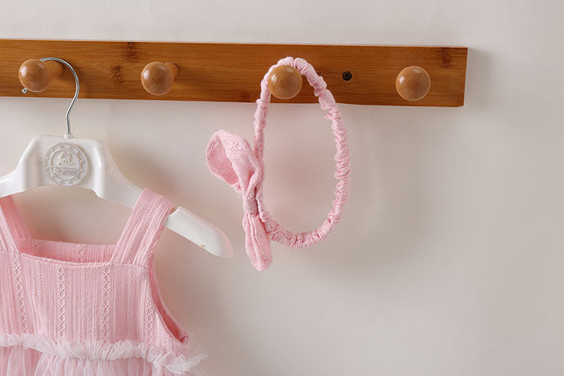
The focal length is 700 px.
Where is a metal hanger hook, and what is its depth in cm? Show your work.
Pixel: (76, 90)
Opposite edges: (57, 57), (71, 137)
Span in the image = √((71 - 57)² + (137 - 57)²) = 81 px
True span ≈ 7.2 cm
Distance from the camera = focal length × true span / span in the image = 700 × 7.2 / 81 = 62.2 cm
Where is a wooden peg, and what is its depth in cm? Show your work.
Pixel: (38, 74)
Opposite edges: (19, 79), (62, 68)
Span in the image = √((62 - 19)² + (79 - 68)²) = 44 px
True span ≈ 3.6 cm
Distance from the camera = focal length × true span / span in the image = 700 × 3.6 / 44 = 57.3 cm
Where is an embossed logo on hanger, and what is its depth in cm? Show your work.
Pixel: (65, 164)
Opposite edges: (49, 148), (81, 180)
Span in the image = √((81 - 49)² + (180 - 148)²) = 45 px
True span ≈ 4.0 cm
Distance from the camera = focal length × true span / span in the image = 700 × 4.0 / 45 = 62.2 cm
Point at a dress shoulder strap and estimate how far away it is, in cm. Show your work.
Pixel: (143, 228)
Opposite edges: (126, 262), (159, 195)
Span in the image = √((159 - 126)² + (262 - 195)²) = 75 px
True span ≈ 6.8 cm
Distance from the camera = focal length × true span / span in the image = 700 × 6.8 / 75 = 63.5 cm
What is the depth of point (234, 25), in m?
0.632
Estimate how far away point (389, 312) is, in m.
0.674
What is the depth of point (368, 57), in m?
0.613
